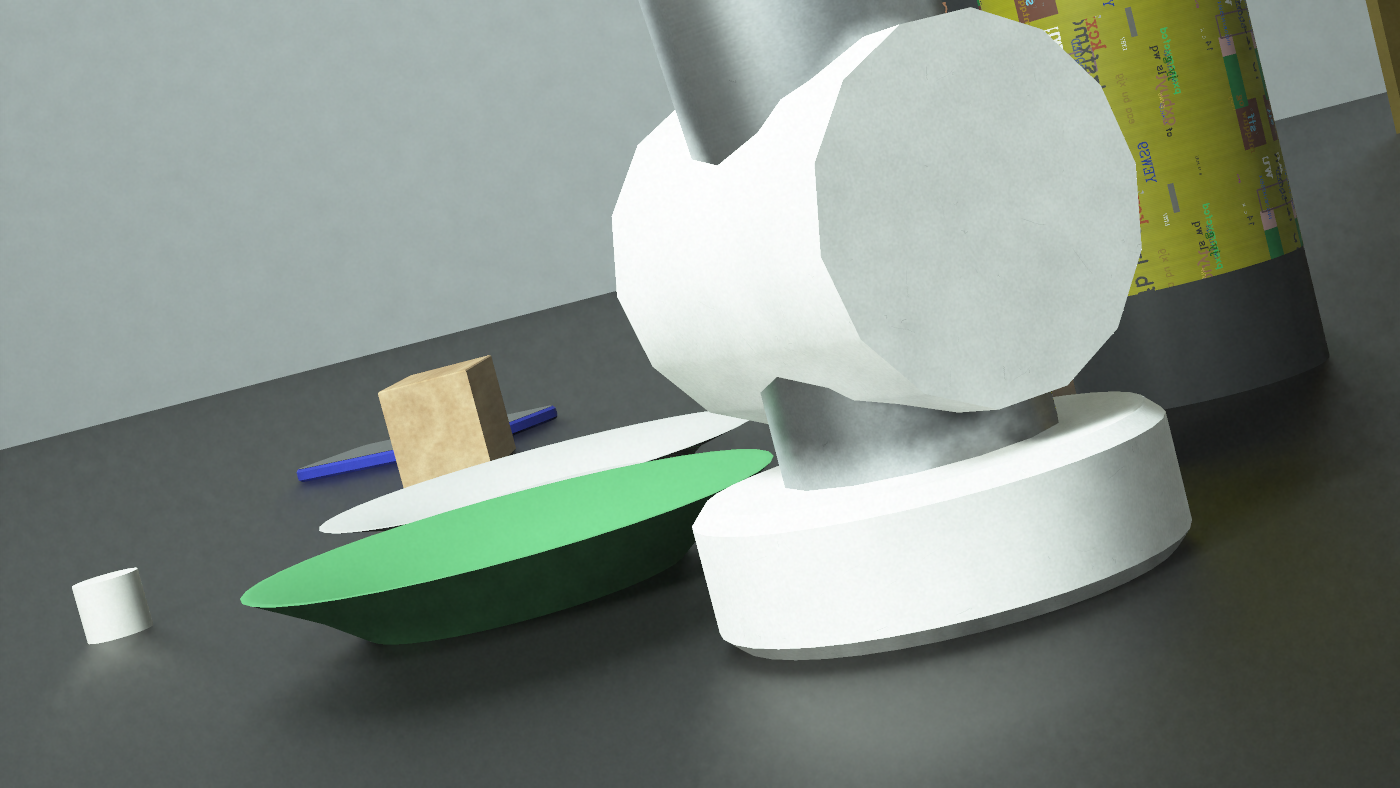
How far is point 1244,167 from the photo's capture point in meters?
0.758

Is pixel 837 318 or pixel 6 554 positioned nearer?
pixel 837 318

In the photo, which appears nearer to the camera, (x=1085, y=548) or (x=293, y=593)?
(x=1085, y=548)

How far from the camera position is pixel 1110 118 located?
0.525m

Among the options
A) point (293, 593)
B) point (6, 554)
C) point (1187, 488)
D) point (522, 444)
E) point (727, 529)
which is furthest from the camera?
point (6, 554)

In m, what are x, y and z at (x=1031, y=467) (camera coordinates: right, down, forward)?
(0.073, 0.016, 0.500)

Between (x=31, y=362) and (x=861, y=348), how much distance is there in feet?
10.772

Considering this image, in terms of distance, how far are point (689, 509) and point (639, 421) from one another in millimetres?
556

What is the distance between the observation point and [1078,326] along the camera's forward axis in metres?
0.518

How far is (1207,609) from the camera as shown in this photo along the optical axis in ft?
1.537

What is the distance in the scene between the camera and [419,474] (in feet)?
3.783

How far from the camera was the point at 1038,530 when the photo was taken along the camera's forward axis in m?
0.499

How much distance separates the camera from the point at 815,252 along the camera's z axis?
48.7cm

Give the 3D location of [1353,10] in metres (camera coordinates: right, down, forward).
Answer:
(0.980, -0.575, 3.404)

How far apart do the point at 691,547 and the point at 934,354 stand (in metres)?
0.248

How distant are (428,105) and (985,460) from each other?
306.9cm

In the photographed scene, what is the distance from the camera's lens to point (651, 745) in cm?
47.7

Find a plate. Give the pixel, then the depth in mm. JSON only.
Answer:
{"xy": [504, 540], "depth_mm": 789}
